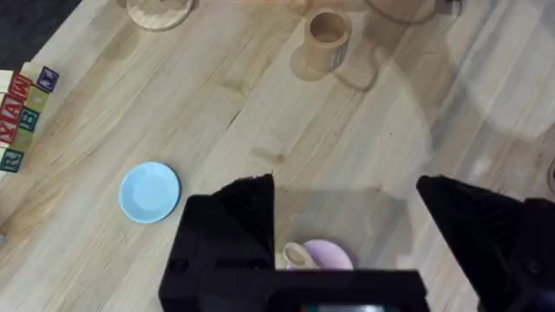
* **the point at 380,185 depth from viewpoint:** 39.9 centimeters
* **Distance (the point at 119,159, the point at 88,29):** 21.5 centimeters
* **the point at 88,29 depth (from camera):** 47.6 centimeters
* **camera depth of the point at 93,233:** 40.6 centimeters
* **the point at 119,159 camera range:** 42.7 centimeters
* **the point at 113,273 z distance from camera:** 39.3 centimeters
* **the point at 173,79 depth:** 44.9 centimeters
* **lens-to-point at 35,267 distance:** 40.1 centimeters
